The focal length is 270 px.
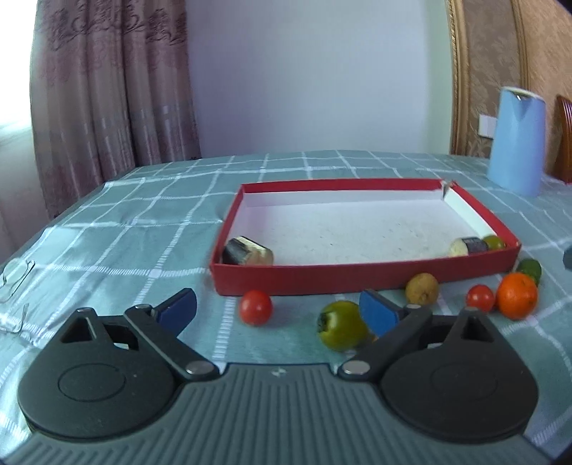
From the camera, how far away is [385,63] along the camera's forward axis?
910 millimetres

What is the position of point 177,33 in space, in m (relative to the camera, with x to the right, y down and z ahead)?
(-0.510, -0.974, 1.011)

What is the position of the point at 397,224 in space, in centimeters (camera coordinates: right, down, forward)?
(14.6, -0.4, 30.9)

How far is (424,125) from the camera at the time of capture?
978mm

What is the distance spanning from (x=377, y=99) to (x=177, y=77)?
95.3 cm

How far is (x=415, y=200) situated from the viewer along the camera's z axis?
14.24 inches

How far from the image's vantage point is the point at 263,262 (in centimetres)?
21.8

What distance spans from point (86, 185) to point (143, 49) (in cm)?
57.3

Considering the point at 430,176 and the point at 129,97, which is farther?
the point at 129,97

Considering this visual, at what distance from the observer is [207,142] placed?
4.276 feet

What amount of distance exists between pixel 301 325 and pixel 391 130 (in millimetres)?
1091

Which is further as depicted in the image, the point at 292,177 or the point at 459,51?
the point at 459,51

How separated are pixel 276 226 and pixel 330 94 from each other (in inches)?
37.38

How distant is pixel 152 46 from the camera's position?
2.939 ft

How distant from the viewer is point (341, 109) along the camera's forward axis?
3.485 feet

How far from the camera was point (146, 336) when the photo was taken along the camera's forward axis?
72 millimetres

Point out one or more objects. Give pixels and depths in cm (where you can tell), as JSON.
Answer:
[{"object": "brown fruit", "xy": [422, 288], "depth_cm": 18.2}, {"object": "red tomato", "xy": [255, 307], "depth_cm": 18.5}, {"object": "green fruit", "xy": [494, 242], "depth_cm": 20.5}, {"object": "green tomato", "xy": [339, 325], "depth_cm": 15.6}, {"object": "light blue kettle", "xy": [516, 137]}, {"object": "red tray", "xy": [358, 277], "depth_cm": 20.2}]

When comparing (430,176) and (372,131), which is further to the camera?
(372,131)
